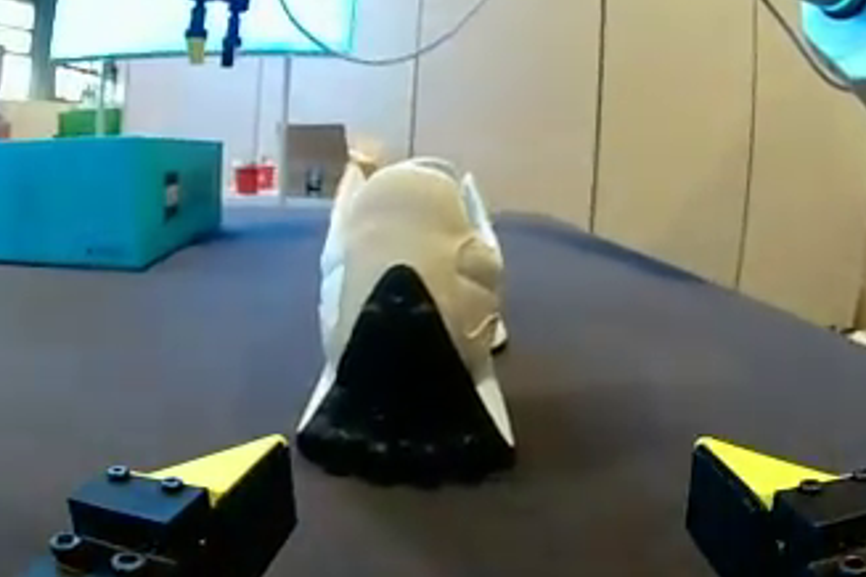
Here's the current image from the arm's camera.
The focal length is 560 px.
Would you mind estimating how wide the shoe near (x=409, y=406) is? Roughly is fine. Tell me briefly.
Just about 7 cm.
distance camera the shoebox near (x=115, y=202)
Roughly is fine. Tell me briefly.
About 49 cm.
What's the length of the vector from the shoebox near (x=115, y=202) to the shoe near (x=409, y=406)? Roughly is fine. Tell me briefly.
About 47 cm apart.
